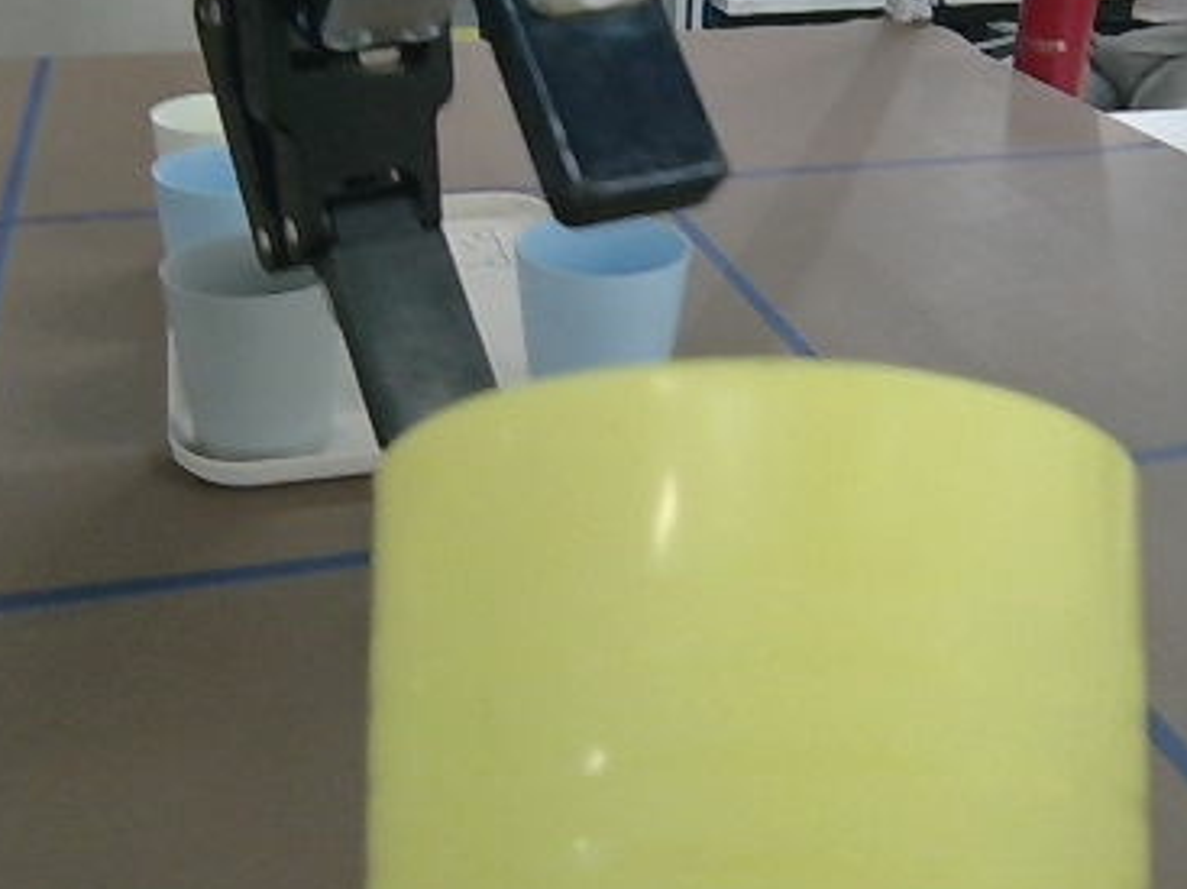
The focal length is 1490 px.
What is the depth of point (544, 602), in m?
0.122
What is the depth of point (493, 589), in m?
0.125
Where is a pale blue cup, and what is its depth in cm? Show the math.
Position in the image: (603, 289)
Opposite edges: (522, 300), (684, 288)
Span in pixels = sqrt((684 - 522)**2 + (300 - 288)**2) = 162 px
Physical span ~ 6.9 cm
Depth = focal length * physical span / span in pixels = 1490 * 6.9 / 162 = 63.5 cm
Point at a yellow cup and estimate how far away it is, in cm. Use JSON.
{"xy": [761, 696], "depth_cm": 11.6}
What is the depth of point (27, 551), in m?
0.568
